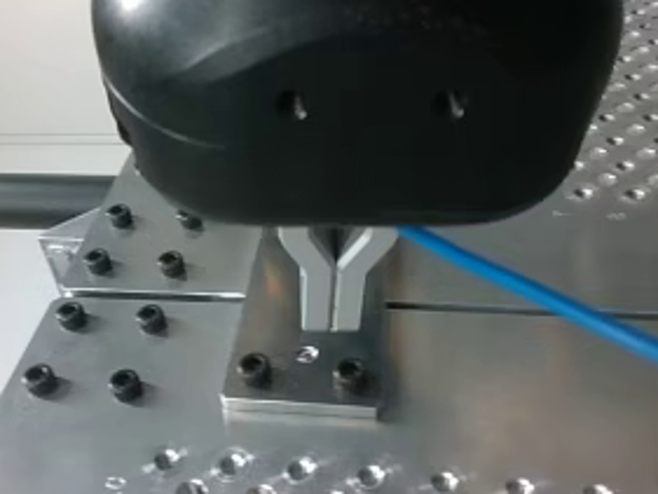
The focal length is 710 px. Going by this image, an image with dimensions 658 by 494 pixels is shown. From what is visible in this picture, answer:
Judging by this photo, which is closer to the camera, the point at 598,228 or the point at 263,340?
the point at 263,340

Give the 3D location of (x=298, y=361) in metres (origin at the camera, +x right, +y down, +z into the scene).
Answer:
(-0.010, 0.037, 0.228)

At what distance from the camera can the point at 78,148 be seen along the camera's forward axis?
1621 millimetres

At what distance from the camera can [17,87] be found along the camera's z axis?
1.567 meters

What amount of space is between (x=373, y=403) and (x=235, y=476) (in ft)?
0.152

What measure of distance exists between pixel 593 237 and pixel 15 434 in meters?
0.216

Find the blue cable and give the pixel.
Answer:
(572, 307)

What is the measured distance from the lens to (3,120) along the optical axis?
1625 mm

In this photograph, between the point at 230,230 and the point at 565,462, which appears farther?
the point at 230,230

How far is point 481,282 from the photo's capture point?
0.260 meters

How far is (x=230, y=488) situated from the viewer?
0.198 metres

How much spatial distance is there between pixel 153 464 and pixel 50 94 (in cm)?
153.6

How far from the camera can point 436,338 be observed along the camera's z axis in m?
0.240

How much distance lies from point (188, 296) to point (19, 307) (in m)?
1.092

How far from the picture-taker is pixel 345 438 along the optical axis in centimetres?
21.0

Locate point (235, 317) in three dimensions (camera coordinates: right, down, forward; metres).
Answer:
(-0.033, 0.025, 0.251)

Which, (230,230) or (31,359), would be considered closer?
(31,359)

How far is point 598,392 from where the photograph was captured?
221mm
